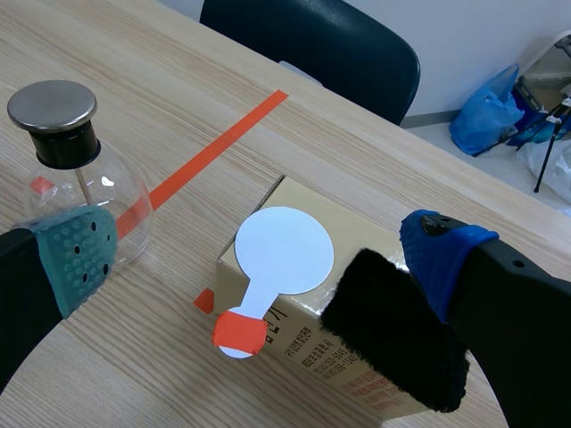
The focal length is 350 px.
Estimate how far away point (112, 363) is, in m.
0.283
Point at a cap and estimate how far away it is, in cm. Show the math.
Location: (56, 111)
Opposite edges: (50, 80), (57, 168)
Span in the image = √((57 - 50)² + (168 - 80)²) = 88 px
Actual span ≈ 6.1 cm
Depth = focal length · actual span / span in the image = 350 · 6.1 / 88 = 24.3 cm
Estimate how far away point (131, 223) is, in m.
0.298
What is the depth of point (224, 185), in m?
0.414
